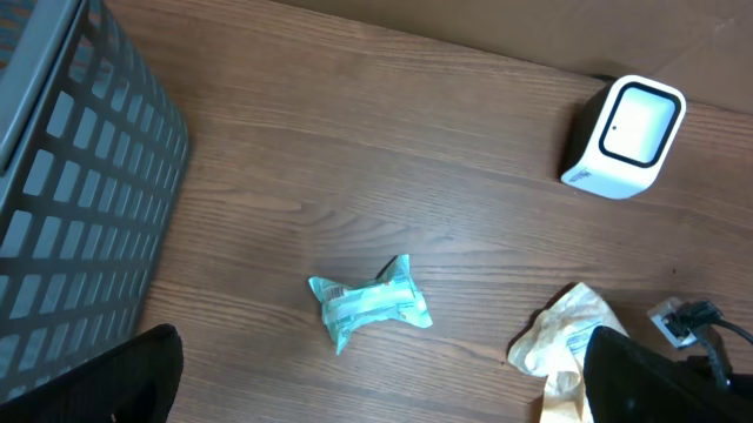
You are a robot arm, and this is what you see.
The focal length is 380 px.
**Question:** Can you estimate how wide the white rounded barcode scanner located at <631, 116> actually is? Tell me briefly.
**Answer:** 4 inches

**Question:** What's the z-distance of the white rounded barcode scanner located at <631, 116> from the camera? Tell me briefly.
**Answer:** Maybe 17 inches.

